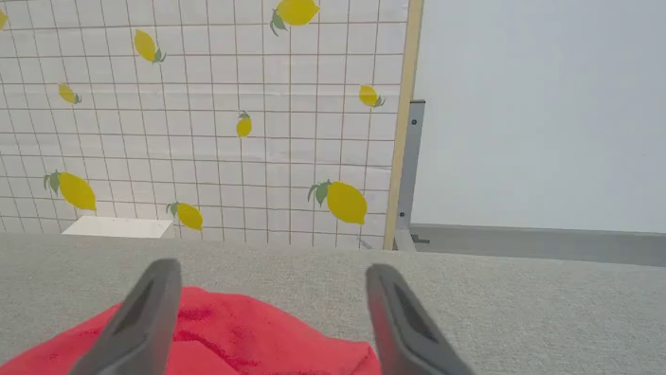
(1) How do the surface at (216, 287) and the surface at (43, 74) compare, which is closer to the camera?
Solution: surface at (216, 287)
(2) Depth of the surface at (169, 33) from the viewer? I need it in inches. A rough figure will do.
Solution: 34
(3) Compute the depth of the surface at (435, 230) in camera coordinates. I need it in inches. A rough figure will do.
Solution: 46
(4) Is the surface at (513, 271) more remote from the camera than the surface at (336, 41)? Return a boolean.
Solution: False
